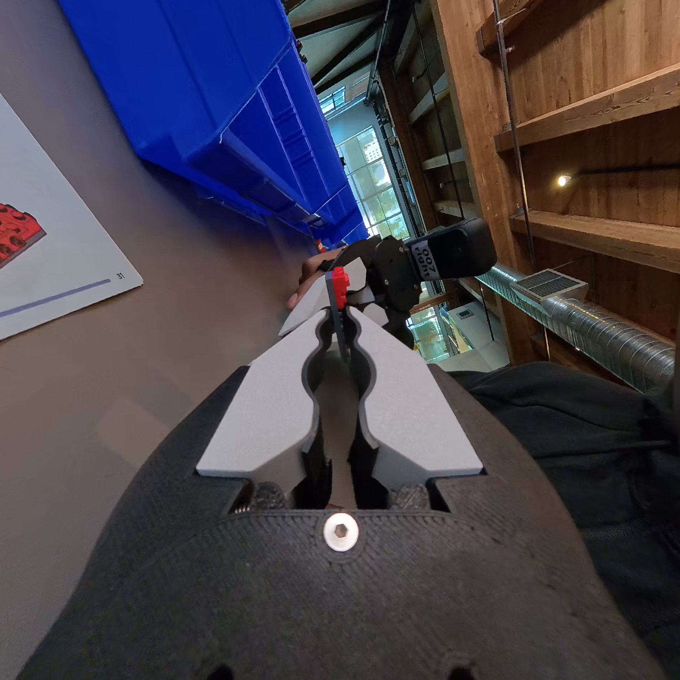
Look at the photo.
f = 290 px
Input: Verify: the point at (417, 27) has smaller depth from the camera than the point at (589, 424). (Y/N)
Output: N
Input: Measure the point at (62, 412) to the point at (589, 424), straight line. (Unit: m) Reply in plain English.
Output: It's about 0.42m.
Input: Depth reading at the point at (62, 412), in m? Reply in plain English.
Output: Around 0.09m.
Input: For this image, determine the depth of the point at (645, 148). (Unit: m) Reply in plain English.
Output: 2.53m, roughly.
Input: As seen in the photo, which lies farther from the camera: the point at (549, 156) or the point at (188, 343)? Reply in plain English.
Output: The point at (549, 156) is the farther one.
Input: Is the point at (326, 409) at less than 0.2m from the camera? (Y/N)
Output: N
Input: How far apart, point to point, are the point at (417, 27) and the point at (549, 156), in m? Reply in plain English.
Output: approx 3.22m
